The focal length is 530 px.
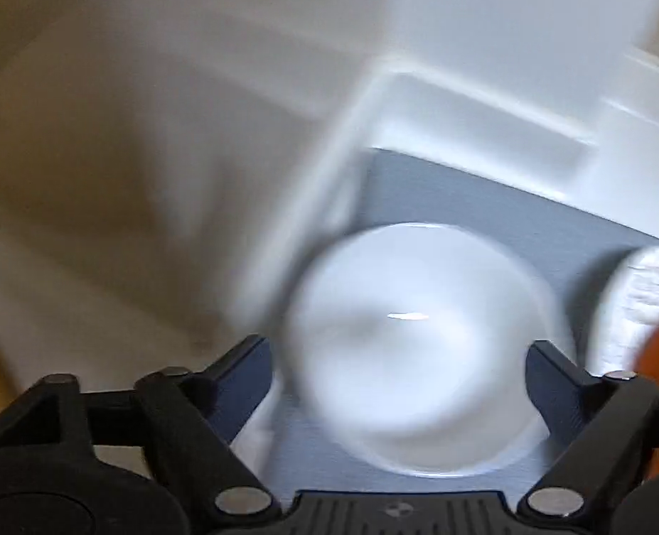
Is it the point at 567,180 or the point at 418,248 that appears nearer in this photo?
the point at 418,248

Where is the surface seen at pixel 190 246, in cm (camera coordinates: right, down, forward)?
(-4.5, -0.6, 16.9)

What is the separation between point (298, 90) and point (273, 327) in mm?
111

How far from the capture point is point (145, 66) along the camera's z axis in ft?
0.339

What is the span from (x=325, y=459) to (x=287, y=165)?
0.452 ft

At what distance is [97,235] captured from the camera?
183mm

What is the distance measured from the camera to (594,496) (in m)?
0.059

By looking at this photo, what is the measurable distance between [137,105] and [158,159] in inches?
0.72

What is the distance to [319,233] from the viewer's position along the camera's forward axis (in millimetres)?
282

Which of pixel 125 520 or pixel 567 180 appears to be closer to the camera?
pixel 125 520

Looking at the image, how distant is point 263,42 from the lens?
151 millimetres

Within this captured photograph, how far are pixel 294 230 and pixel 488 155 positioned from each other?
0.166 meters

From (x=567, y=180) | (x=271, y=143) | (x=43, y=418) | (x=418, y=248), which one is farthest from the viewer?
(x=567, y=180)

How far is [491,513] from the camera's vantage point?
0.192ft

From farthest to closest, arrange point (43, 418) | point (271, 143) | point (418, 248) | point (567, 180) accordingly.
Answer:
point (567, 180) → point (418, 248) → point (271, 143) → point (43, 418)

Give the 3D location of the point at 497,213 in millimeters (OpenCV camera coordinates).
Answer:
(105, -33, 324)

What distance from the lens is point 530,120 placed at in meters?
0.322

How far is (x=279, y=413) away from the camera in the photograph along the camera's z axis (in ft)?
0.842

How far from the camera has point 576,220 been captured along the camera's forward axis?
32.9cm

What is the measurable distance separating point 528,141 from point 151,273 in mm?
260

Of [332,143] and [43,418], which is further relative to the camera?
[332,143]

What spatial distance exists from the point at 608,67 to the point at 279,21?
0.747 feet

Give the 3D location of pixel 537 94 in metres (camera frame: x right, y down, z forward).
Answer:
(0.133, -0.111, 0.315)
